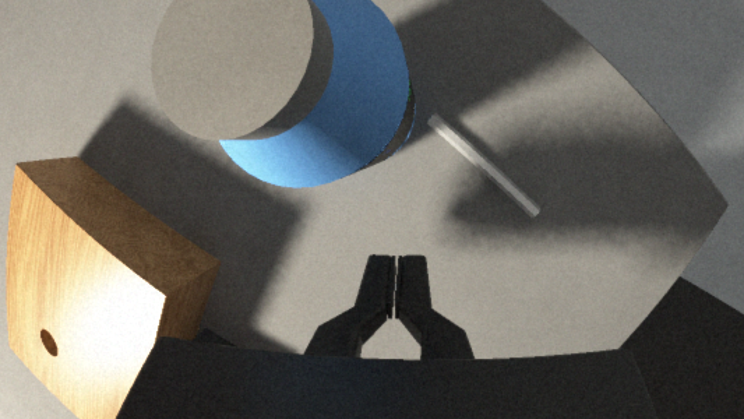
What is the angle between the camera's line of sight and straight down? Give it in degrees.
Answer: 12°.
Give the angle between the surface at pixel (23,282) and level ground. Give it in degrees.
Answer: 0°.
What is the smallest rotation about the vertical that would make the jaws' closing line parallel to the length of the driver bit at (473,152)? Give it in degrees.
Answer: 41°.
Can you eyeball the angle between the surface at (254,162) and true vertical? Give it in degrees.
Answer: 29°.
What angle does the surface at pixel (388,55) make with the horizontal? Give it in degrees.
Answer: 61°.
